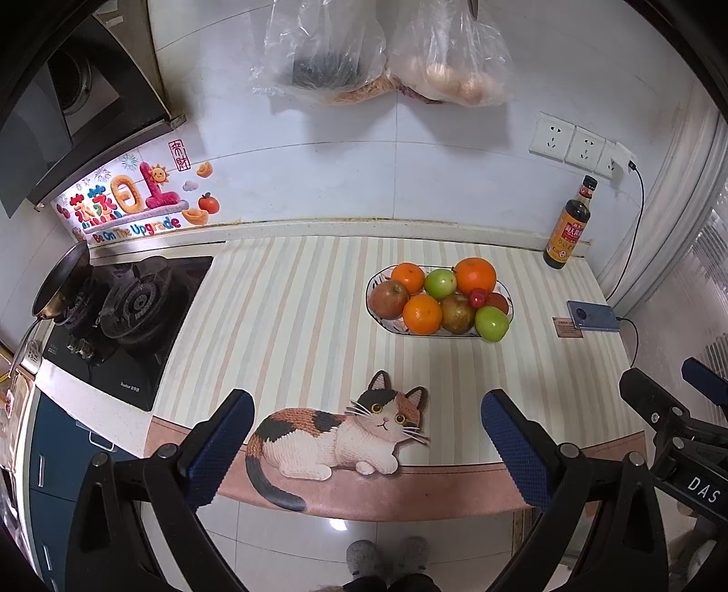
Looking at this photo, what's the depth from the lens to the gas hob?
485 millimetres
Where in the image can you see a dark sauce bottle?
[569, 226]
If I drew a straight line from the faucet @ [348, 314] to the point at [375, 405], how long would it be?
not visible
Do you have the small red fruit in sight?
yep
